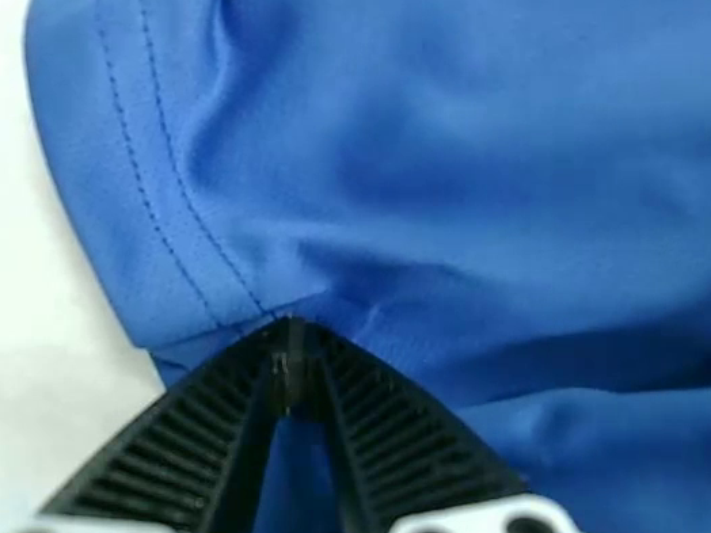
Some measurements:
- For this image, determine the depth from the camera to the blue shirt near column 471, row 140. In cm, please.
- 11.8 centimeters
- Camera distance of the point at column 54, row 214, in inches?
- 4.8 inches
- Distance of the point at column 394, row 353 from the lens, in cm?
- 12.7 centimeters
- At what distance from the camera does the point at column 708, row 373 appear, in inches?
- 5.1 inches
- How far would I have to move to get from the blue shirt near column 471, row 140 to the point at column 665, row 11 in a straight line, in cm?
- 4.3 centimeters
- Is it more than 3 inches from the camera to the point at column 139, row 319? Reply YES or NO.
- YES
